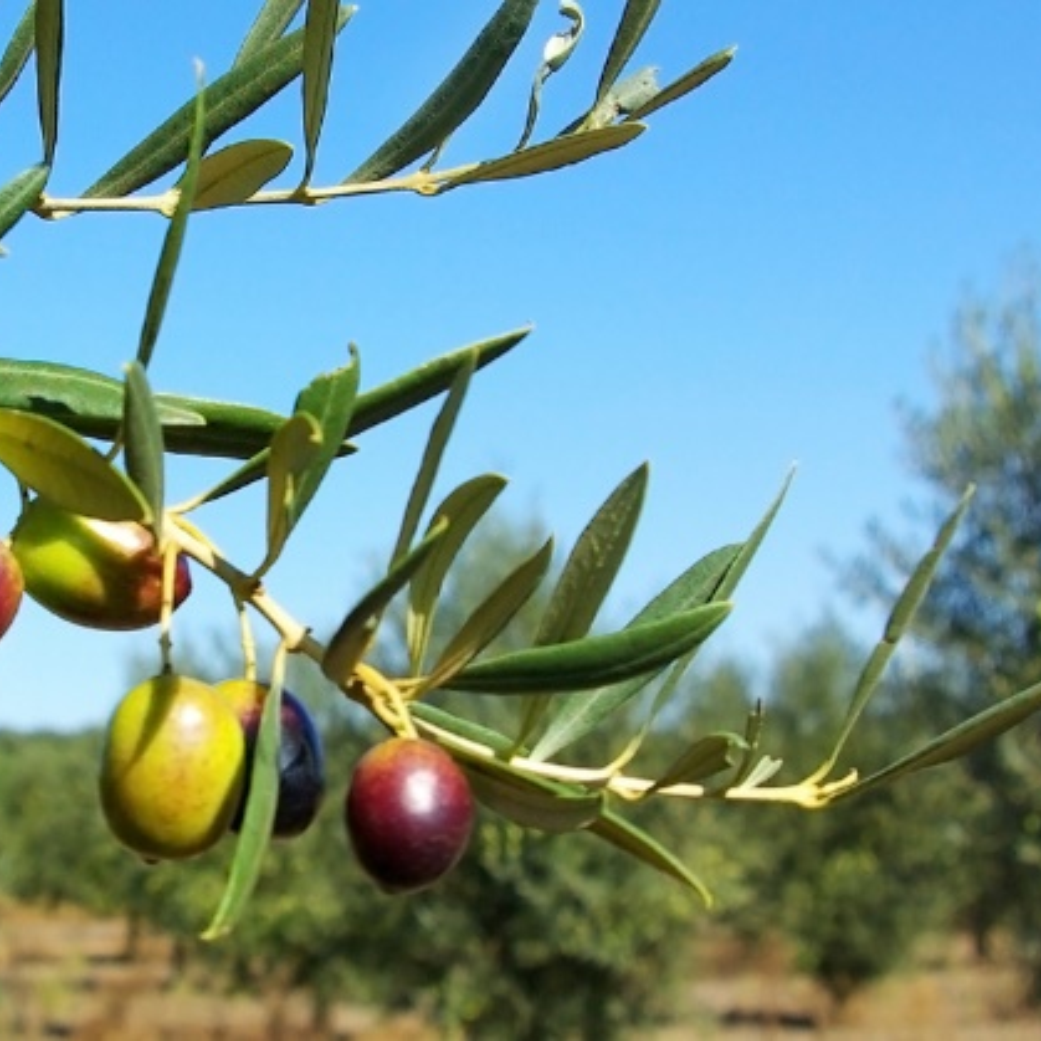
Please work out how wide the ripening olive at (172,768) is. Report lengths in inches.
Answer: Maybe 0.7 inches.
What's the distance from my viewpoint to the ripening olive at (172,768) (inches)?
Answer: Around 13.3 inches.
Depth reading at the narrow green leaf at (103,403) (inches)?
Answer: Somewhere near 13.8 inches.
In the actual world, the narrow green leaf at (103,403) is how far from the ripening olive at (172,768) (inches)?
Answer: Around 1.8 inches, point to point.
